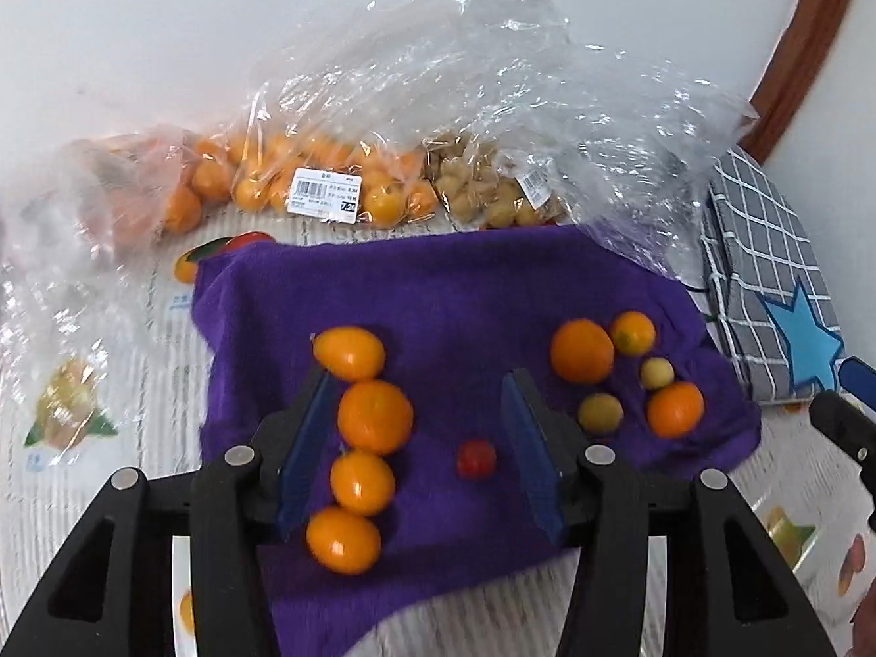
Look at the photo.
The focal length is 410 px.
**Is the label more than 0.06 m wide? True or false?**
false

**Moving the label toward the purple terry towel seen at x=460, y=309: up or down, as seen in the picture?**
down

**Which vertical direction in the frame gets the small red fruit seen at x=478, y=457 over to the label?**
up

